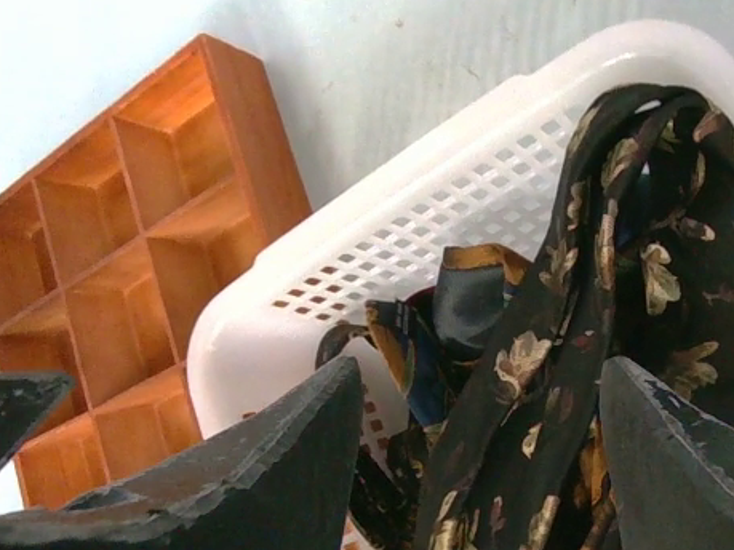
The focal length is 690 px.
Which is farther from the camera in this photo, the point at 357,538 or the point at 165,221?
the point at 165,221

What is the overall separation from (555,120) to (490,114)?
2.5 centimetres

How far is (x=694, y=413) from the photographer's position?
0.322 feet

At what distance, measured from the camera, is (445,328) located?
12.17 inches

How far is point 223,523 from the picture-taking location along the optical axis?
0.07 m

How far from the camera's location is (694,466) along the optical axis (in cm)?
7.9

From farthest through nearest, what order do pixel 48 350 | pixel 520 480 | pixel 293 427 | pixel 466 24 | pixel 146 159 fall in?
pixel 48 350, pixel 146 159, pixel 466 24, pixel 520 480, pixel 293 427

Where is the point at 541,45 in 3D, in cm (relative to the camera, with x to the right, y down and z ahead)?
(9.1, -12.0, 35.0)

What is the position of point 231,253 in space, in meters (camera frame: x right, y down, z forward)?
(-0.084, -0.014, 0.460)

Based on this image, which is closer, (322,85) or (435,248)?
(435,248)

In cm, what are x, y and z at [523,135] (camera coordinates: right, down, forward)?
(5.9, -5.3, 25.4)

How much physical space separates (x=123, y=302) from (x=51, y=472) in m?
0.12

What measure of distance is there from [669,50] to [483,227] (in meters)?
0.11

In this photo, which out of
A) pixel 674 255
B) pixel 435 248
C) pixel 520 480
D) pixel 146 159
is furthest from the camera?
pixel 146 159

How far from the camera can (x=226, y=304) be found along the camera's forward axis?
0.32 metres

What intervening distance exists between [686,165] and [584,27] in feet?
0.48

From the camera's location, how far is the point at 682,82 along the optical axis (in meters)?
0.21

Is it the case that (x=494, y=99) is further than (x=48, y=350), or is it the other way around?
(x=48, y=350)

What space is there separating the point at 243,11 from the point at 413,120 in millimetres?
156

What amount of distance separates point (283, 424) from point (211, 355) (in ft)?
0.75

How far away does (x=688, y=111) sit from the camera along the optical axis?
0.681 ft

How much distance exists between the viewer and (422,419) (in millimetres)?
298

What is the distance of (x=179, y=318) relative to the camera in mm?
433
